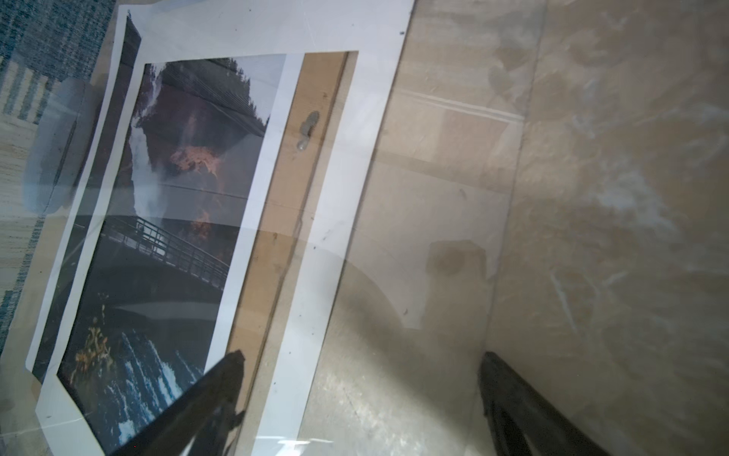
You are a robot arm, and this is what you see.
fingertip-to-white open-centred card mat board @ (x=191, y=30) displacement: 0.15 m left / 0.13 m up / 0.22 m forward.
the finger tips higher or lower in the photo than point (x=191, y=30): Lower.
